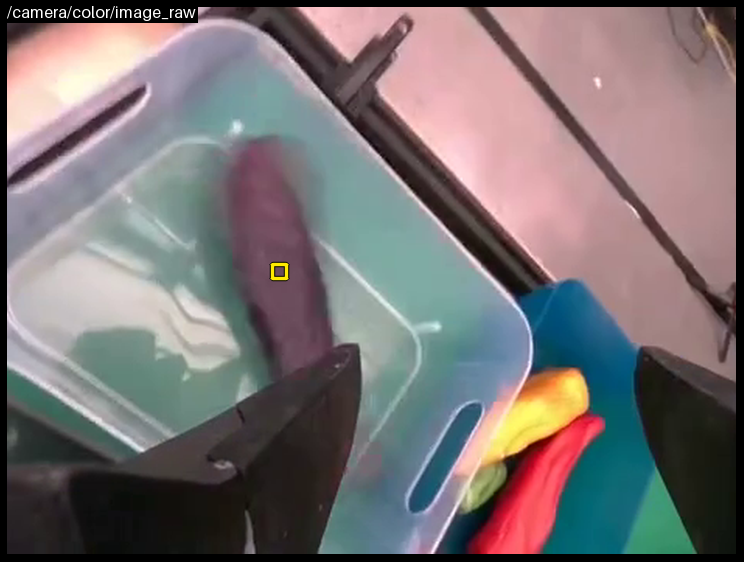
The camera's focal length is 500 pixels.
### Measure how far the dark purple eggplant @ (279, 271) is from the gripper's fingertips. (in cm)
approx. 17.1cm

